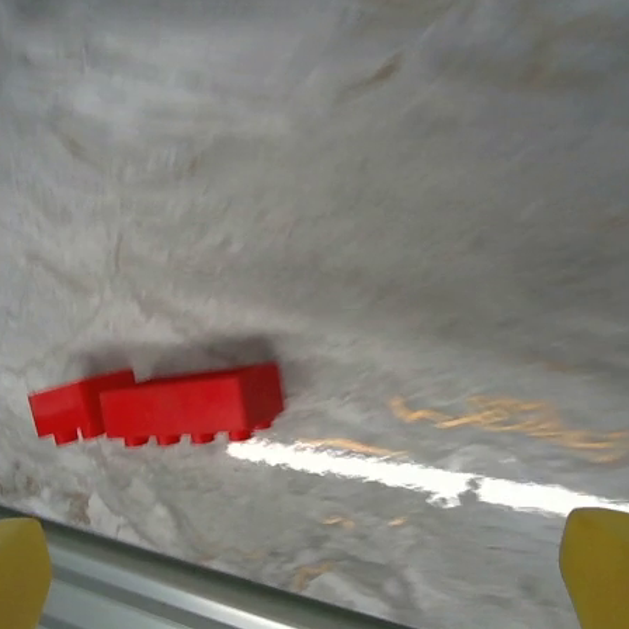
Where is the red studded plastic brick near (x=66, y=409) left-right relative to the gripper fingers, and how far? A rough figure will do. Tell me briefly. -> Probably 94 millimeters to the left.
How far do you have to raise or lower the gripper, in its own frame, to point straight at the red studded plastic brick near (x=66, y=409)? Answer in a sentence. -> It's 50 millimeters down in the gripper's frame.
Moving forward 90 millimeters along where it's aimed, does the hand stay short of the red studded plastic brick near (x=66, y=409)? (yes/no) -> yes
